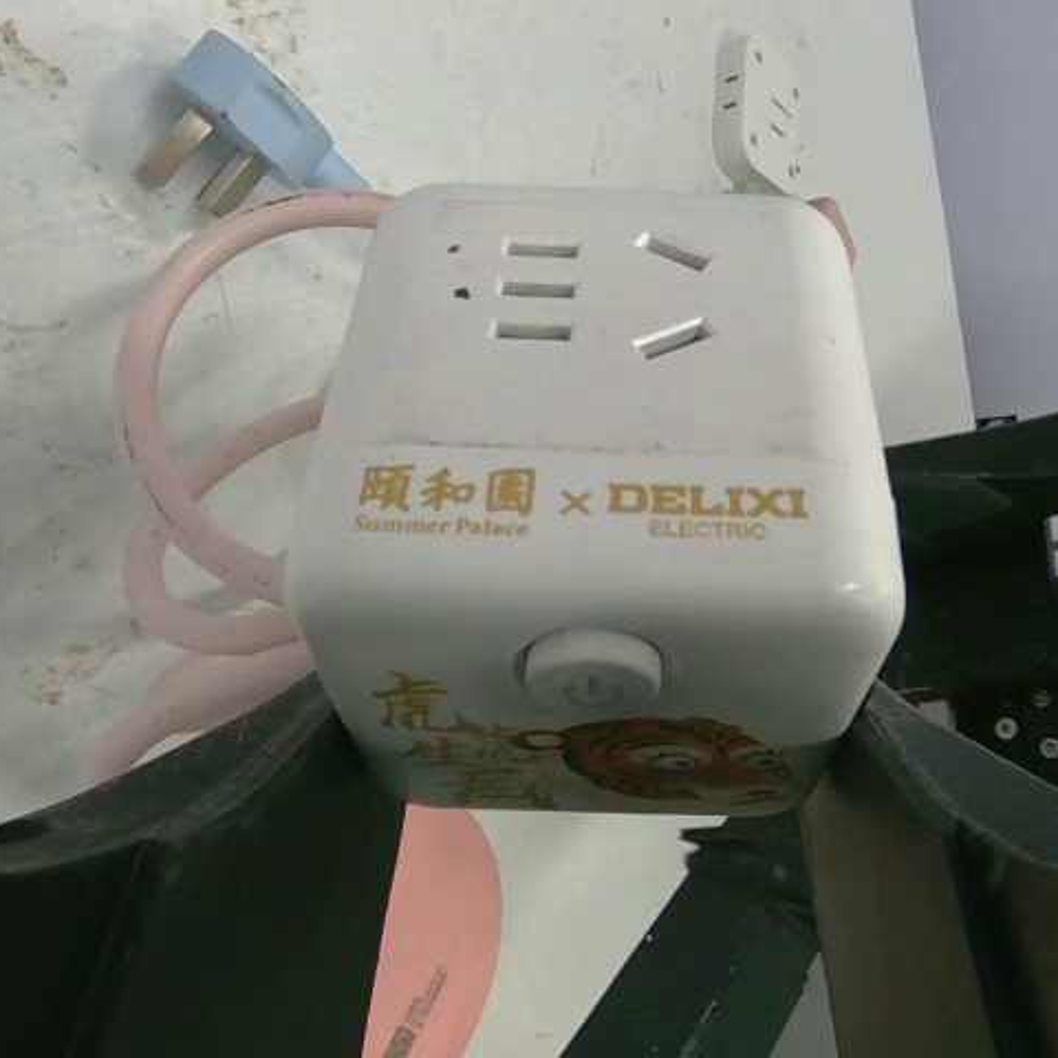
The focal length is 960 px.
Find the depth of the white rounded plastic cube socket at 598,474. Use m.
0.085 m.
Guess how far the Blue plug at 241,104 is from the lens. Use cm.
Estimated at 22.1 cm.
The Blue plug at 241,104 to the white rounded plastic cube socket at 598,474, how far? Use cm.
Close to 18.8 cm.
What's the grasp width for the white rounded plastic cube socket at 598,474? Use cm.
About 5.3 cm, judging by the image.
